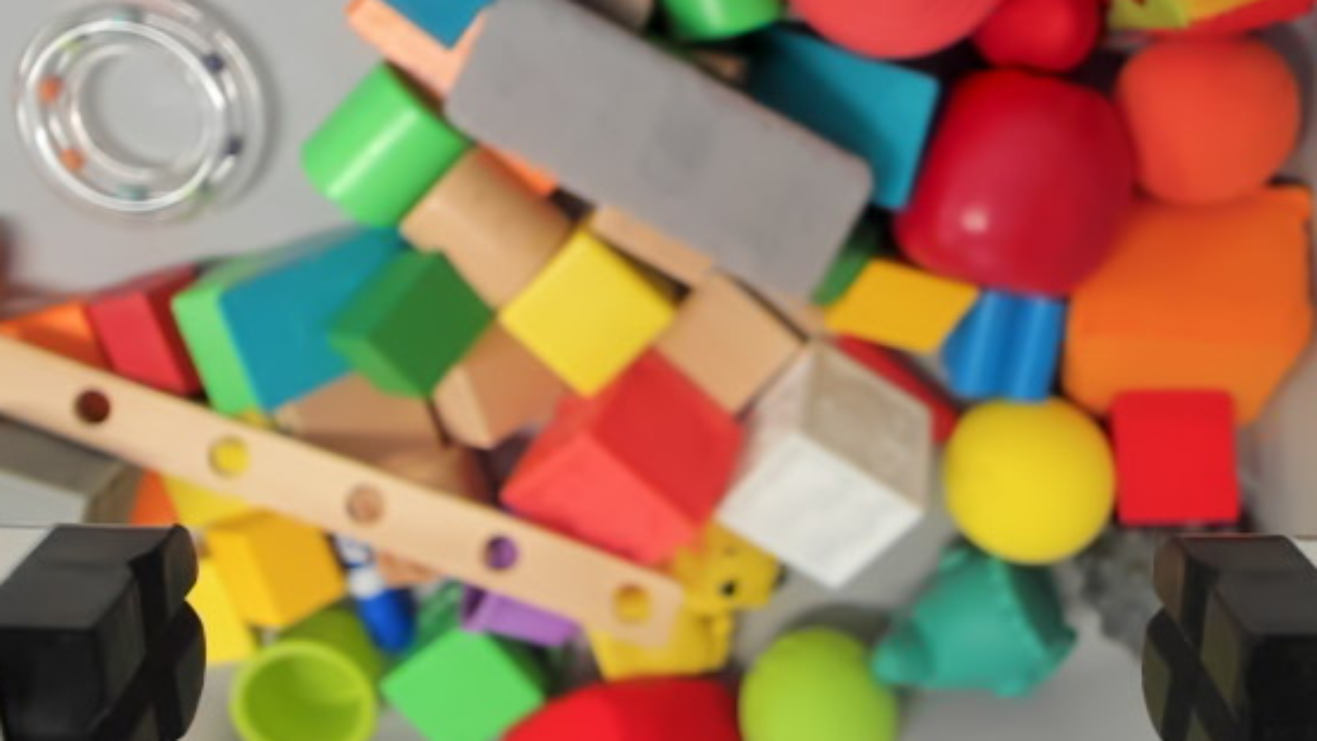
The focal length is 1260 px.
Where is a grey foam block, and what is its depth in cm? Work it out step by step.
Pixel: (657, 136)
Edges: (465, 38), (845, 242)
Apparent size = sqrt((845 - 465)**2 + (242 - 38)**2) = 431 px
Physical size ~ 12.7 cm
Distance = focal length * physical size / apparent size = 1260 * 12.7 / 431 = 37.1 cm
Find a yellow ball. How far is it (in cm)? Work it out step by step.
Pixel: (1029, 481)
Edges: (941, 481), (1114, 481)
Apparent size = 1114 - 941 = 173 px
Physical size ~ 5.9 cm
Distance = focal length * physical size / apparent size = 1260 * 5.9 / 173 = 43.0 cm
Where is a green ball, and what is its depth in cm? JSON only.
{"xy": [816, 713], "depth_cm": 46.4}
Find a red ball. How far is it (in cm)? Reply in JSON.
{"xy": [1017, 181], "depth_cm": 38.3}
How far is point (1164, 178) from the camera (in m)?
0.410
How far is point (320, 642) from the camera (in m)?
0.473
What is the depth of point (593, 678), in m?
0.501
